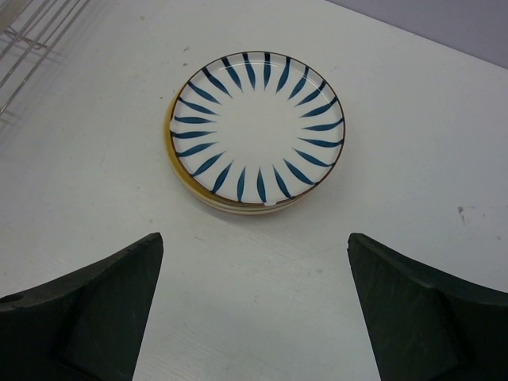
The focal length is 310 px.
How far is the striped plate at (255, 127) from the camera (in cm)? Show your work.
Real size ~ 21.4 cm
Edges: (181, 180), (326, 81)
Size in the image = sqrt((326 - 181)**2 + (180 - 81)**2) = 176 px
Distance = focal length * real size / size in the image = 310 * 21.4 / 176 = 37.7 cm
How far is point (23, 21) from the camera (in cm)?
46.3
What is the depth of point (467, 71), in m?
0.470
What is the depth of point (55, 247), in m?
0.367
